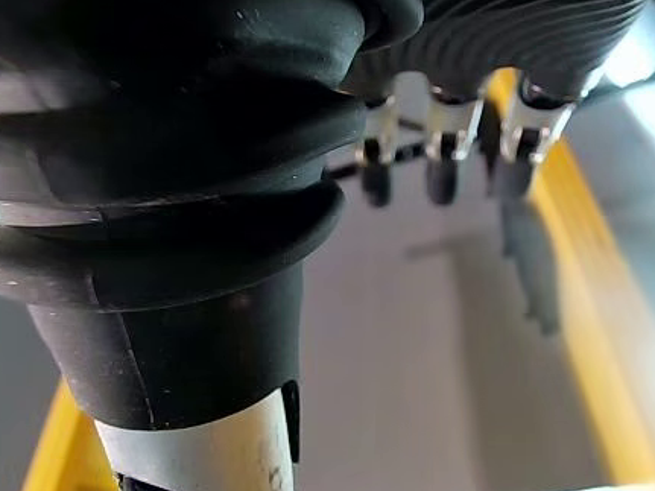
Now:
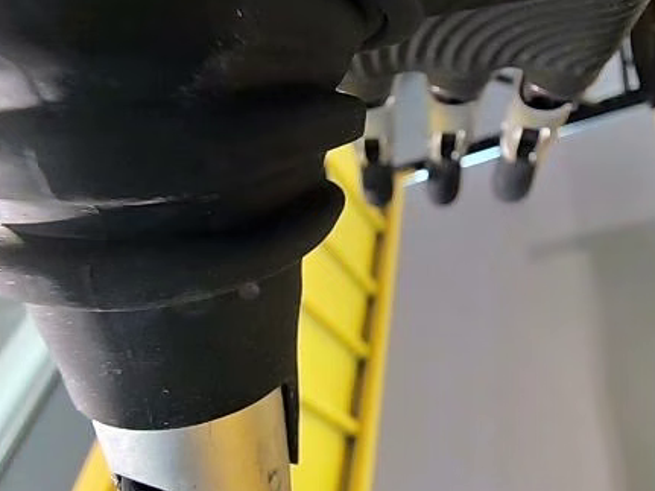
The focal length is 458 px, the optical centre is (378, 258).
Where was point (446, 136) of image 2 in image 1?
on the gripper
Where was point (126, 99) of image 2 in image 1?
on the gripper
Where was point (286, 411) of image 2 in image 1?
on the gripper
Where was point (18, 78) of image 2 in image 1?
on the gripper
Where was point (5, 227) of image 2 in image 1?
on the gripper
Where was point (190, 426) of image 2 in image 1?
on the gripper
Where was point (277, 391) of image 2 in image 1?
on the gripper
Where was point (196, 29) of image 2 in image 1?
on the gripper
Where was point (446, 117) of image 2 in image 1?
on the gripper
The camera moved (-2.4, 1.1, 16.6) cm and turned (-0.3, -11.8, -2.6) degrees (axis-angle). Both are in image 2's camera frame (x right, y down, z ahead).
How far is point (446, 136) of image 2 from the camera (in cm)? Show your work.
Same point in image 1: it moves with the camera, so can't triangulate
Depth: about 17.8 cm
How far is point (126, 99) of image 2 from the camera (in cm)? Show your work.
Same point in image 1: it moves with the camera, so can't triangulate
Depth: about 5.2 cm
